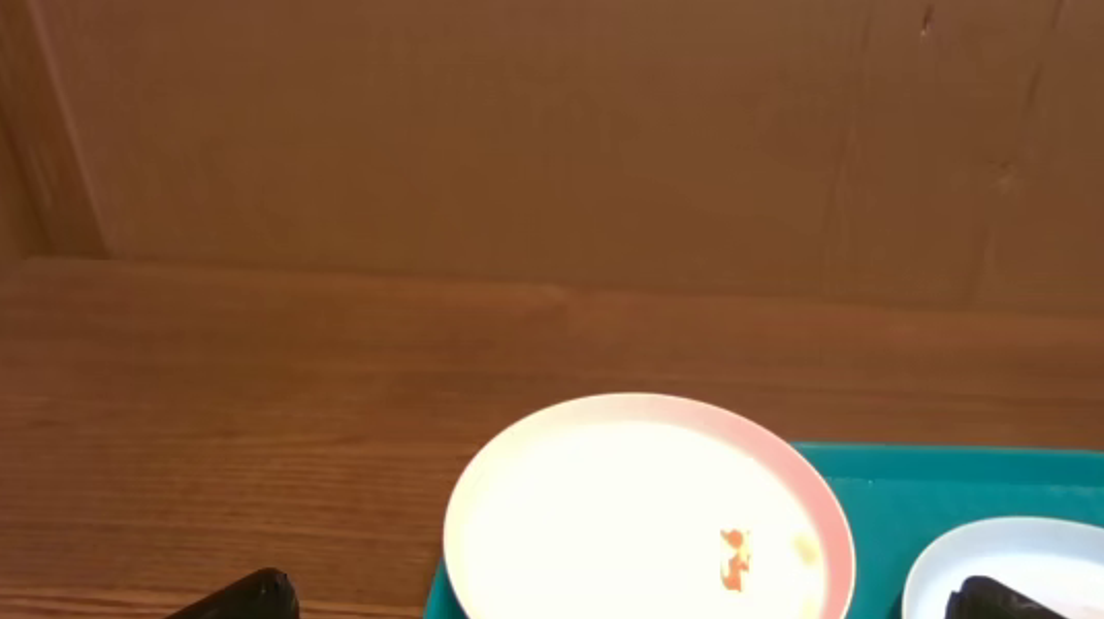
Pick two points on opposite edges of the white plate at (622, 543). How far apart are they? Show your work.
Real span: about 18.3 cm
Opposite edges: (444, 551), (853, 551)
Apparent span = 853 - 444 = 409 px
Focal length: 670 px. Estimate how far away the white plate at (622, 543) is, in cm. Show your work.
Distance = focal length * real span / apparent span = 670 * 18.3 / 409 = 30.0 cm
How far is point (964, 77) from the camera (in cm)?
53.4
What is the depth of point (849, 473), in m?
0.39
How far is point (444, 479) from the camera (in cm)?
37.4
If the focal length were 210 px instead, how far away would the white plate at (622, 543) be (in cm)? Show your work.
Distance = focal length * real span / apparent span = 210 * 18.3 / 409 = 9.4 cm
